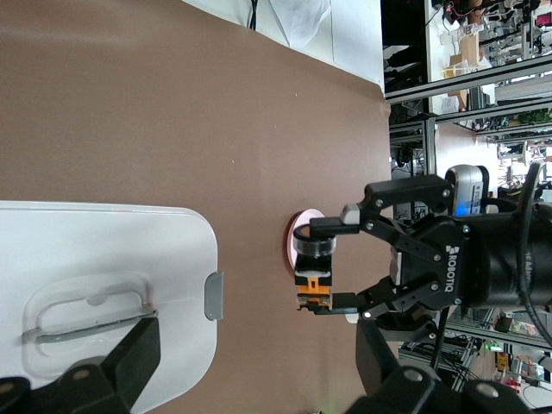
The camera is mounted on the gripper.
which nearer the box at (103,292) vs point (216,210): box at (103,292)
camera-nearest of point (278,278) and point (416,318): point (416,318)
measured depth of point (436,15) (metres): 1.901
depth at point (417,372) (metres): 0.104
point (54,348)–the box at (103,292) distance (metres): 0.063
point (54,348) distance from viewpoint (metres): 0.310
